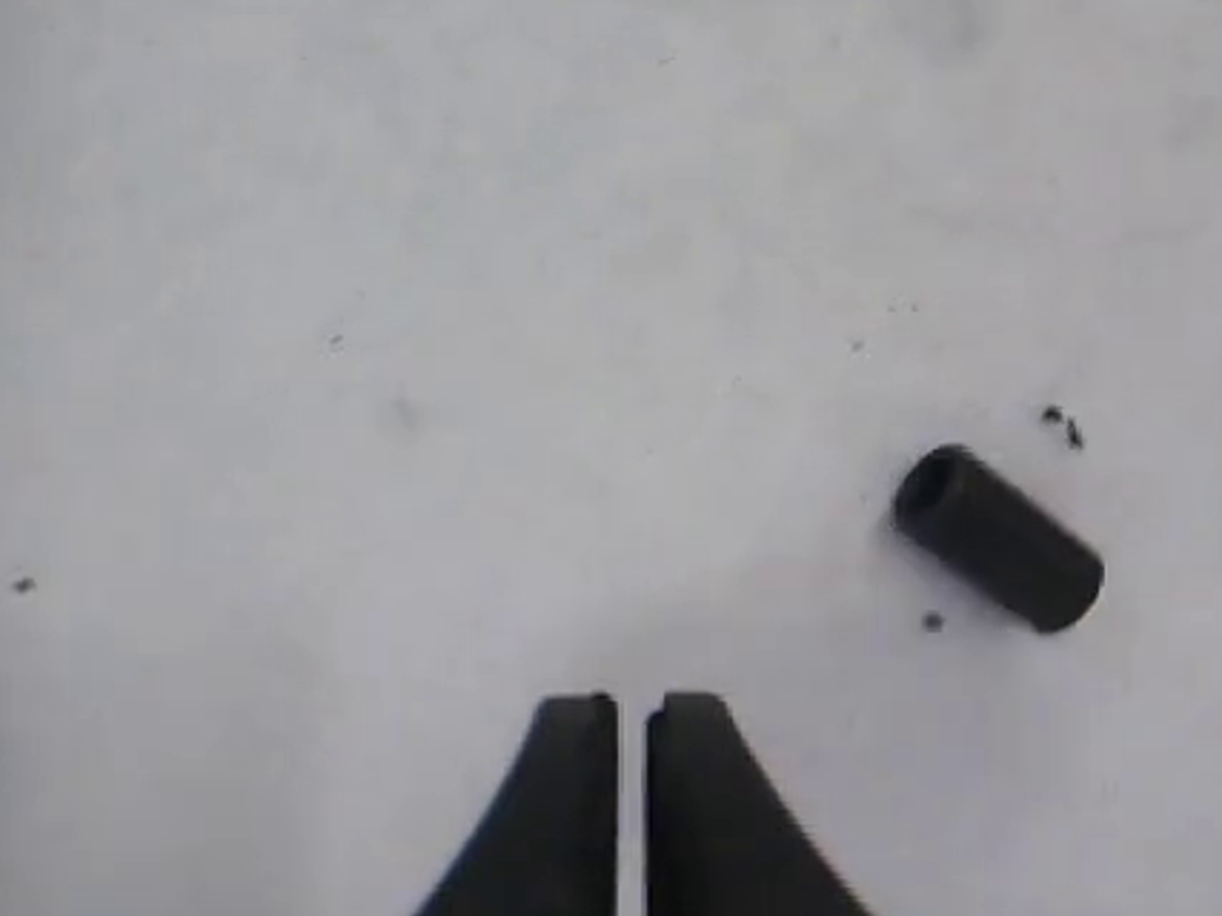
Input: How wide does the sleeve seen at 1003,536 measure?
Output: It's about 0.019 metres across.
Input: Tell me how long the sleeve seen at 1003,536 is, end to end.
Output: Somewhere around 0.041 metres.
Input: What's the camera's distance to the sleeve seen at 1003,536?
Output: Approximately 0.250 metres.
